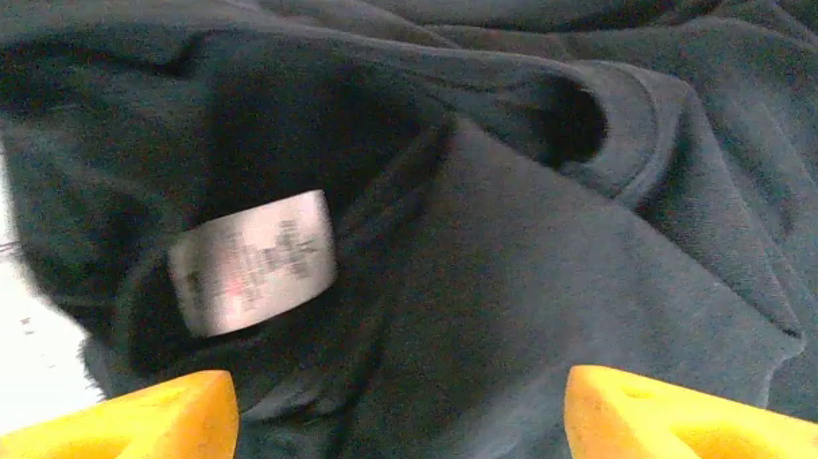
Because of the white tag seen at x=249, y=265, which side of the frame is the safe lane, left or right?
right
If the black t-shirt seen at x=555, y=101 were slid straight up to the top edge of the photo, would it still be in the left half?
no
